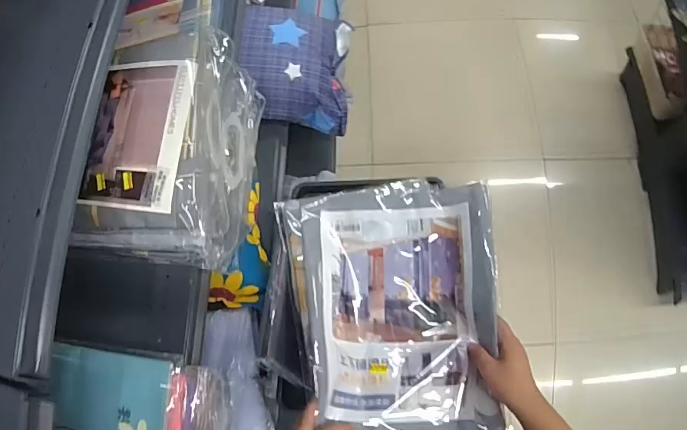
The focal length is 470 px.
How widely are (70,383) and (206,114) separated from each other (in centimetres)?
42.0

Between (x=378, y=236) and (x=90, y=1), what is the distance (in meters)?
0.466

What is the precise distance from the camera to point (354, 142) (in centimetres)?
166.9

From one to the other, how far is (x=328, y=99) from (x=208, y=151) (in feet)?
1.589

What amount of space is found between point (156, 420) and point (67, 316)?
0.423 m

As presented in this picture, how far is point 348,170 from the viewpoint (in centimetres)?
161.5

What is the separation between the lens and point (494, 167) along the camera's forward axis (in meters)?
1.345

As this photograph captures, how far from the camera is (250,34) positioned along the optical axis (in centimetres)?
96.1

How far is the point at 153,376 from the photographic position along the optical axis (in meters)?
0.529

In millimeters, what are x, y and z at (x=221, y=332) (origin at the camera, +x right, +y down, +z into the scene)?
(-237, 236, 894)

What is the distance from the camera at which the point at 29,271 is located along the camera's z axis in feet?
1.119

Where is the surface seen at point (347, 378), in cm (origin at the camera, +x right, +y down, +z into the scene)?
(1.0, 19.6, 54.4)

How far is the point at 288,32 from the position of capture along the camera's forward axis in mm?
990

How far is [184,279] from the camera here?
2.249 feet

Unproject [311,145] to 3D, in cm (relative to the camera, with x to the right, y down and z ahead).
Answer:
(-9.8, -21.4, 143.8)

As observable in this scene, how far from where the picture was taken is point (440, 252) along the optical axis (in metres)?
0.615
